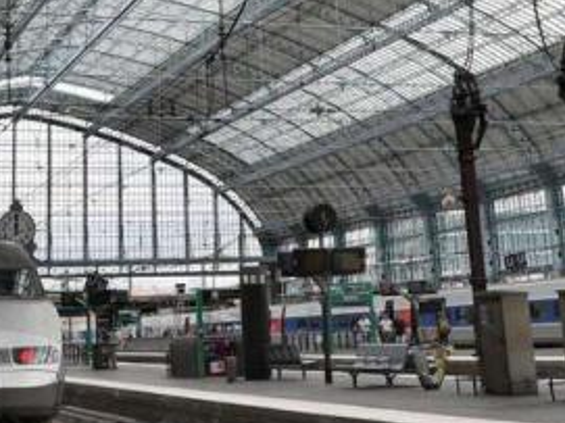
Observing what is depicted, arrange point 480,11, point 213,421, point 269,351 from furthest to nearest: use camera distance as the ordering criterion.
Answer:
1. point 480,11
2. point 269,351
3. point 213,421

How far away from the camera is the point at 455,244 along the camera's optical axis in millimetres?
60624

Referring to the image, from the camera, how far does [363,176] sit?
2560 inches

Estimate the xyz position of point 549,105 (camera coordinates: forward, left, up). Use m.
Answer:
(49.88, -14.41, 5.87)

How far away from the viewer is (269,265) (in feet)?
75.3

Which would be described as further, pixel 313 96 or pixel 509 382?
pixel 313 96

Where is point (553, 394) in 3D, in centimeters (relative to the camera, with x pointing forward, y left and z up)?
(1477, -432, -298)

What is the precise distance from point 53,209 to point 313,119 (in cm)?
2089

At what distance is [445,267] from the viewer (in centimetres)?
6157

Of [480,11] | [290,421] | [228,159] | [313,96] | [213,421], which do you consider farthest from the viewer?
[228,159]

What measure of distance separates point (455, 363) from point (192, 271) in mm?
42897

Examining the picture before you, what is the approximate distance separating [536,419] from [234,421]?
19.1 feet

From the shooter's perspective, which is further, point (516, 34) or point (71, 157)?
point (71, 157)

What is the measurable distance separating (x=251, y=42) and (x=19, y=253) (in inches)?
1495

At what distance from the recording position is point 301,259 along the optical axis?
19627mm

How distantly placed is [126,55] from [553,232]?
2784cm

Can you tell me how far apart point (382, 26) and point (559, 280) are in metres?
13.1

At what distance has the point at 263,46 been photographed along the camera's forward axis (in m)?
49.3

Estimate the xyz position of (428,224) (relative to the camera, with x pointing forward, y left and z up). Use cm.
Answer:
(6198, -993, -86)

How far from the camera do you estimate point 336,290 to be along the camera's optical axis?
35555 mm

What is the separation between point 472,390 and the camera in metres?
16.6

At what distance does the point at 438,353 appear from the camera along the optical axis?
1849 cm
